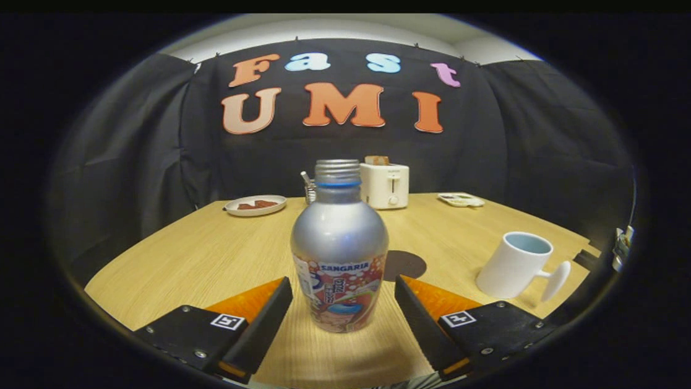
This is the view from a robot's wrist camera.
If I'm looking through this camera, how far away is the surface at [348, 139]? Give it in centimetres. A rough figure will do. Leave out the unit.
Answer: 74
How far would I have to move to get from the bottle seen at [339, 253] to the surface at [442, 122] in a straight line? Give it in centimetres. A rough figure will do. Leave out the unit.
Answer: 86
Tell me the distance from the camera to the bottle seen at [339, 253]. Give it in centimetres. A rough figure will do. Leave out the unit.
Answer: 11
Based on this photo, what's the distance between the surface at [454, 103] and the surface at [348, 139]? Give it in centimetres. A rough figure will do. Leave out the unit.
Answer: 55
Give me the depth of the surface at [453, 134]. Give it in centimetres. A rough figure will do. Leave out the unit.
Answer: 75
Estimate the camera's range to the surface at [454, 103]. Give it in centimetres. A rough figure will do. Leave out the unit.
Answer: 72
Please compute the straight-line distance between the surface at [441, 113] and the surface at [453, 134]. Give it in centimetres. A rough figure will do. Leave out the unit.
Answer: 12
